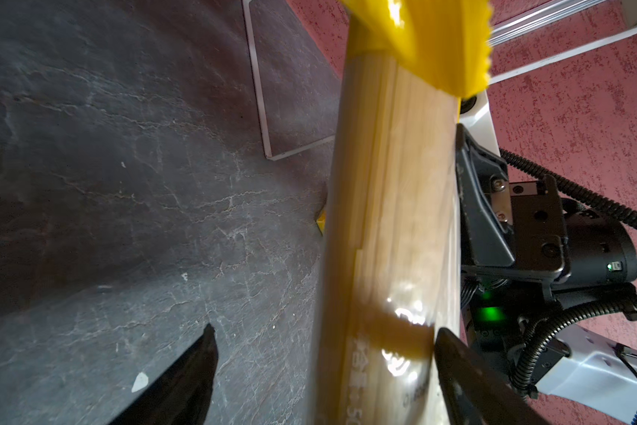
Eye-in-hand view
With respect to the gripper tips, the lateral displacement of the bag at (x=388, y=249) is 2 cm to the right.
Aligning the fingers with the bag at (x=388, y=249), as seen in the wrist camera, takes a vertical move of 4 cm up.
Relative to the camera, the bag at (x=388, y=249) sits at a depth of 8 cm.
